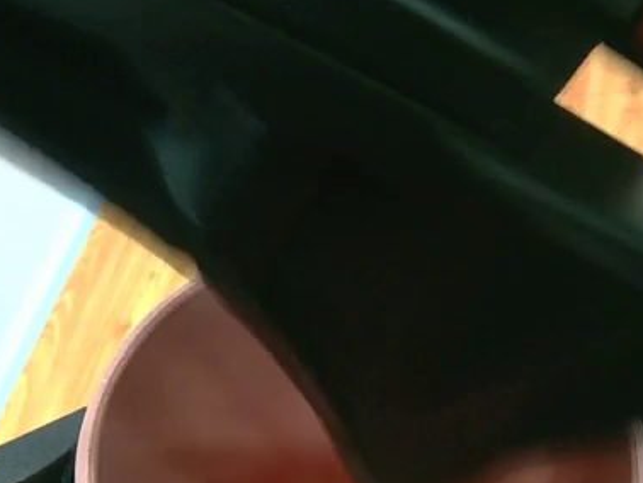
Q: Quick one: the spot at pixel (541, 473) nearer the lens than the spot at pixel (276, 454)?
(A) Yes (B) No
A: A
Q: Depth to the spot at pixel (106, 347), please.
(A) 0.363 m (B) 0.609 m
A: B
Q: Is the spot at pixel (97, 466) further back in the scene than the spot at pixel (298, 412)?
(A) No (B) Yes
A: A
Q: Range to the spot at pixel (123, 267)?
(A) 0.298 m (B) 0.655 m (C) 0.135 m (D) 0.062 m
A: B
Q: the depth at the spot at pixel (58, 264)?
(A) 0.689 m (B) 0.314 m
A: A
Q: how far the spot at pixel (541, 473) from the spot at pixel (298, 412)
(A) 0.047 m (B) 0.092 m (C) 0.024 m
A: A
